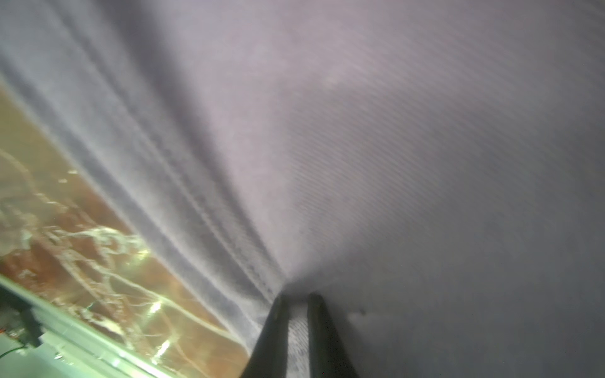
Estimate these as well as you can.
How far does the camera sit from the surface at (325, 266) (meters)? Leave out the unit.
0.09

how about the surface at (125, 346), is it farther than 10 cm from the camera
yes

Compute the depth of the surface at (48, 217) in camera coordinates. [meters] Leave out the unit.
0.15

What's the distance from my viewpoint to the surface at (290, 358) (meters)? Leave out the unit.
0.11

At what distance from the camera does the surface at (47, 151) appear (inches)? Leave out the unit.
5

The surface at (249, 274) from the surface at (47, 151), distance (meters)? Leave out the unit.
0.14

